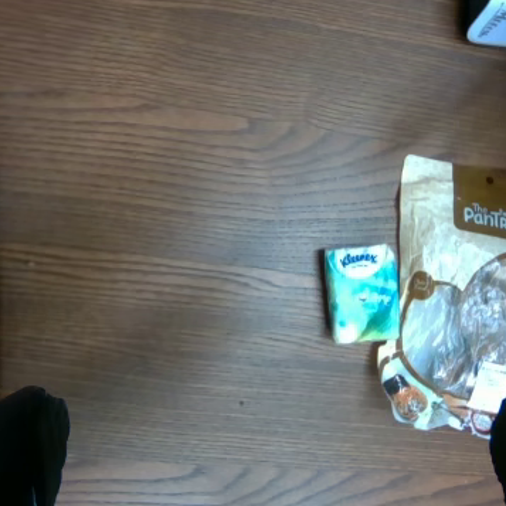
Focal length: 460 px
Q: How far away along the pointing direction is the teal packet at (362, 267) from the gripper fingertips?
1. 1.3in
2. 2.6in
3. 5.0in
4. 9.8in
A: 4
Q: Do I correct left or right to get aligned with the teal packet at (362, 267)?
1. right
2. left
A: 1
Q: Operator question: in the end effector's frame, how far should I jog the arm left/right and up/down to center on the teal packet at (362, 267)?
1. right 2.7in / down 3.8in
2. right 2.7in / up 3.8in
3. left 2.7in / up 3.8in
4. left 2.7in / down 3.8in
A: 1
